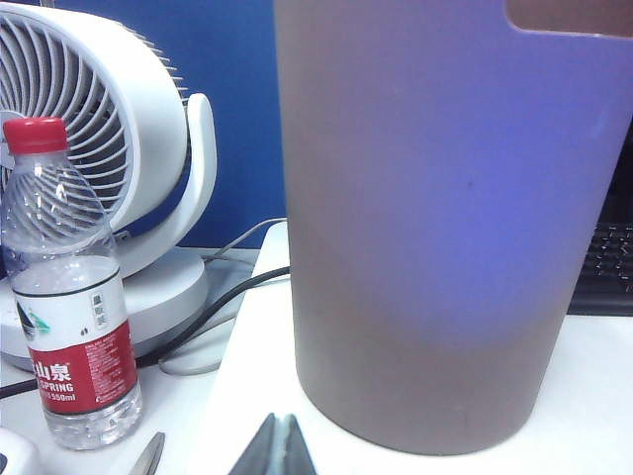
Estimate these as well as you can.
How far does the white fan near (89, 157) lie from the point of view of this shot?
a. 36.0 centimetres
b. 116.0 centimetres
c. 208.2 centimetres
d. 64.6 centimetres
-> a. 36.0 centimetres
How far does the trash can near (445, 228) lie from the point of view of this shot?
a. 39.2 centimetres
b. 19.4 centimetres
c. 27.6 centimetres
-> b. 19.4 centimetres
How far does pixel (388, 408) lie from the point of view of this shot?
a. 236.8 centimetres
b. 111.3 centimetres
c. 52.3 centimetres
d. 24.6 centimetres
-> d. 24.6 centimetres
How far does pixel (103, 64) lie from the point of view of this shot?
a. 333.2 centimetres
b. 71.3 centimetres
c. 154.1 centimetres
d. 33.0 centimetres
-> d. 33.0 centimetres
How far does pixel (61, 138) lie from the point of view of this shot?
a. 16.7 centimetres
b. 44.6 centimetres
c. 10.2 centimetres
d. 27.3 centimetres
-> d. 27.3 centimetres
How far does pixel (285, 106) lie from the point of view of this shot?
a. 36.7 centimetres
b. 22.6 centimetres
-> b. 22.6 centimetres
